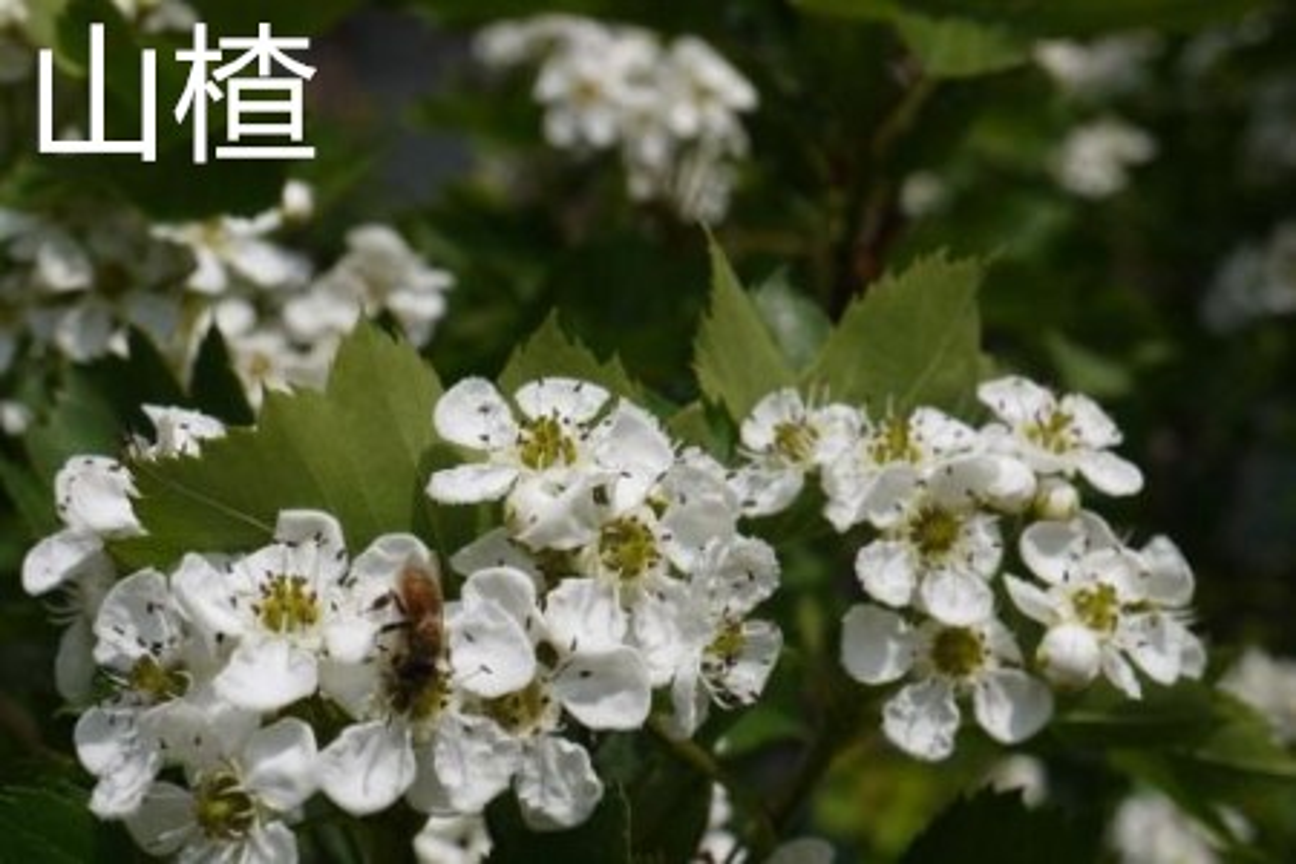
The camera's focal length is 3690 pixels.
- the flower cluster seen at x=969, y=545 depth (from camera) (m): 0.32
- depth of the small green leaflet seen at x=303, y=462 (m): 0.30
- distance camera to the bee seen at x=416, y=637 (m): 0.28
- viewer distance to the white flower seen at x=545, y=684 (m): 0.29
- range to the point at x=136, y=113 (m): 0.37
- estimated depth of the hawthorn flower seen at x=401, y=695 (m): 0.28
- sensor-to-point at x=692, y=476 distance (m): 0.30
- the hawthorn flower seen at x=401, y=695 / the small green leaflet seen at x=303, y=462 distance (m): 0.02
